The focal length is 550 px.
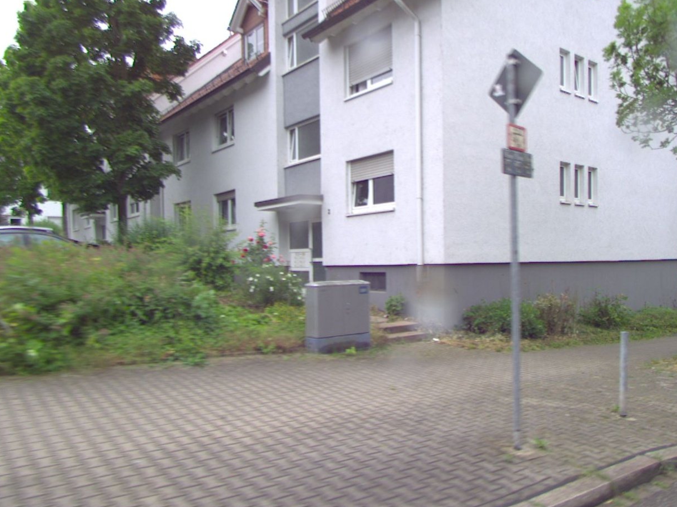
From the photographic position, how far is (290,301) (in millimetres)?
11186

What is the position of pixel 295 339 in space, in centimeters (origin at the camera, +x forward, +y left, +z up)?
(886, 69, -134)

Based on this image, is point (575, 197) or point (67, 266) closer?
point (67, 266)

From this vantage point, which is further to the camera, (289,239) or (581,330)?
(289,239)

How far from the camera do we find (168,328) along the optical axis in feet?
26.7

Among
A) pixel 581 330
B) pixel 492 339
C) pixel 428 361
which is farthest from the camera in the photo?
pixel 581 330

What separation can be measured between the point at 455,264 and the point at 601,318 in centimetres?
474

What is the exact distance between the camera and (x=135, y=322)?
8006 millimetres

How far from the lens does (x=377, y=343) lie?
9637 millimetres

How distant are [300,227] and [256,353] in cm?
789

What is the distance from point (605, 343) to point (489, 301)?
2.51 meters

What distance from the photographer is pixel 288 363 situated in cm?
768

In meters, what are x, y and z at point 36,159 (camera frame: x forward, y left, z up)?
(16.90, 9.04, 2.71)

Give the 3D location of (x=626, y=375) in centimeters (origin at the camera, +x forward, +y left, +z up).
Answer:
(783, -418, -171)

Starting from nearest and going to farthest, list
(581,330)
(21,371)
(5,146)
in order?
(21,371), (581,330), (5,146)

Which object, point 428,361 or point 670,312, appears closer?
point 428,361

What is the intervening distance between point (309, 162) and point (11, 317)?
9.29m

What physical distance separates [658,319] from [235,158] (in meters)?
13.2

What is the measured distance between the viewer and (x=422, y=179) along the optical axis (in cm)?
1141

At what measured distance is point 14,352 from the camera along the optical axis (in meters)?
6.56

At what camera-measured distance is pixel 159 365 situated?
714cm

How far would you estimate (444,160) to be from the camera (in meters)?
11.0

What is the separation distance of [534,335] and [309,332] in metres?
4.99
